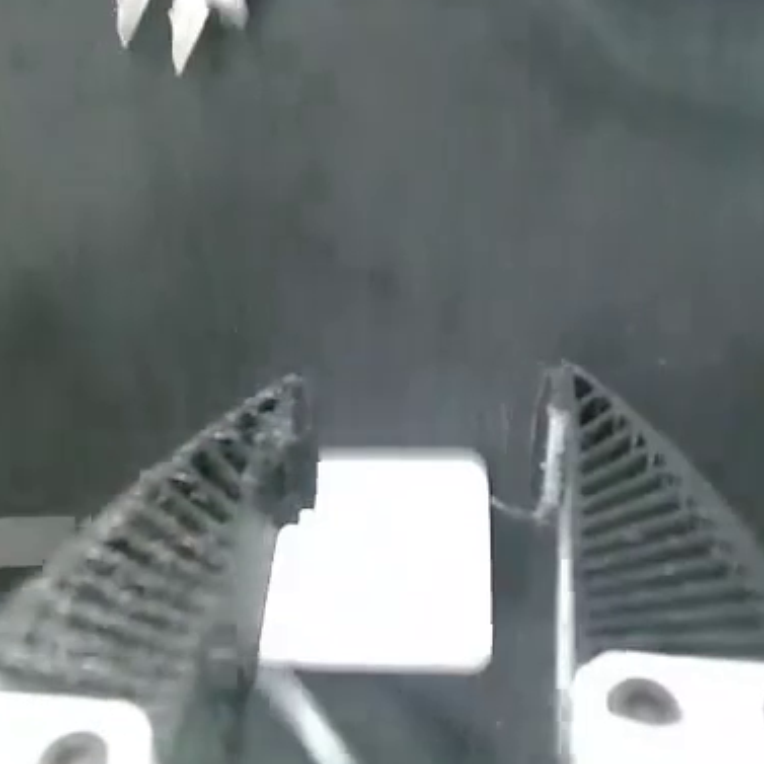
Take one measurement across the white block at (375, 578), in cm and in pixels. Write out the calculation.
Physical span ≈ 4.1 cm
Edge pixels: (375, 448), (375, 671)
Span in pixels = 671 − 448 = 223 px
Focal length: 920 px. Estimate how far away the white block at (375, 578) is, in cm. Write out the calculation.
Depth = focal length × physical span ÷ span in pixels = 920 × 4.1 ÷ 223 = 16.9 cm
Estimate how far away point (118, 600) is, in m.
0.089
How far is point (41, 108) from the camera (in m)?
0.197
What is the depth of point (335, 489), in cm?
17.8
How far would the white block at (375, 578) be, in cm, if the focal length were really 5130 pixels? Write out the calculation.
Depth = focal length × physical span ÷ span in pixels = 5130 × 4.1 ÷ 223 = 94.3 cm
